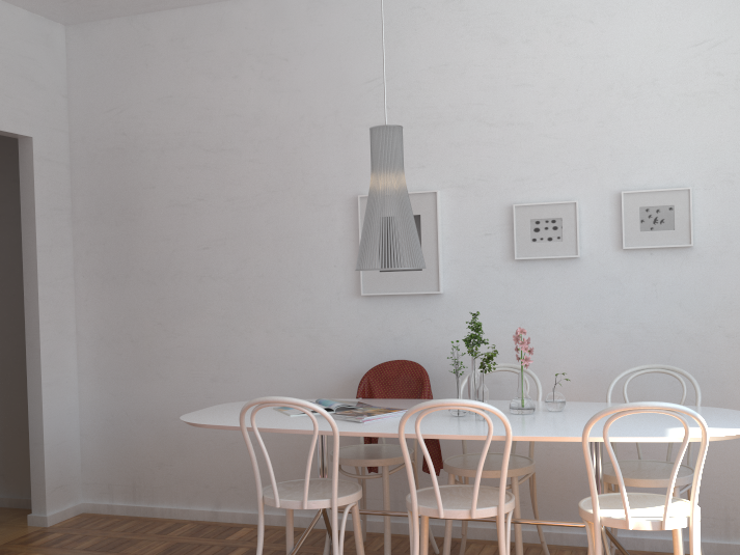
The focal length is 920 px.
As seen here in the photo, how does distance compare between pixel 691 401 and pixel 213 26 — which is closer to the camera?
pixel 691 401

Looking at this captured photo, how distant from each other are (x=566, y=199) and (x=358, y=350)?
132 cm

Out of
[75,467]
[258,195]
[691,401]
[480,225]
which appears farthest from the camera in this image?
[75,467]

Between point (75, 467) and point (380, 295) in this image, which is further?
point (75, 467)

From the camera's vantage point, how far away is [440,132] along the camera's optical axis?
4.73 meters

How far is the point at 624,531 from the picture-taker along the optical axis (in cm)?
446

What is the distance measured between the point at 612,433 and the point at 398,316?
177cm

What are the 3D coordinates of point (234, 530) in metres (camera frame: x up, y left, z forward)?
(-1.37, 0.74, 4.94)

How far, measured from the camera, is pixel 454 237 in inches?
186

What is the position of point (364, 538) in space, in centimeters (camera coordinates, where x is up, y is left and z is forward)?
(-133, 3, 466)

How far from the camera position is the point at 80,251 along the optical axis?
5.42 meters

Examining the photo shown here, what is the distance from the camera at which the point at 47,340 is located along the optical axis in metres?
5.18

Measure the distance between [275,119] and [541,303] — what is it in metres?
1.74

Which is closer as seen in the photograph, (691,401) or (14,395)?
(691,401)

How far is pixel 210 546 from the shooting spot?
183 inches

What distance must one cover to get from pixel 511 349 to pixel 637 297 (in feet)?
2.15

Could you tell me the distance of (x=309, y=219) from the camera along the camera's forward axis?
4.96 metres

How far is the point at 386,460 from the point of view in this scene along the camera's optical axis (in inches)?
165

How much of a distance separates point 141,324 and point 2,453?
1.30 metres

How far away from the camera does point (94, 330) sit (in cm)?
540

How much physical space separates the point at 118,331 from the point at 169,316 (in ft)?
1.16

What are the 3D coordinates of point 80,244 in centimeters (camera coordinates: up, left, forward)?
(20, 172, 542)

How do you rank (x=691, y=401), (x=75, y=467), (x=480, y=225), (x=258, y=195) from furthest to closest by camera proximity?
(x=75, y=467) > (x=258, y=195) > (x=480, y=225) > (x=691, y=401)
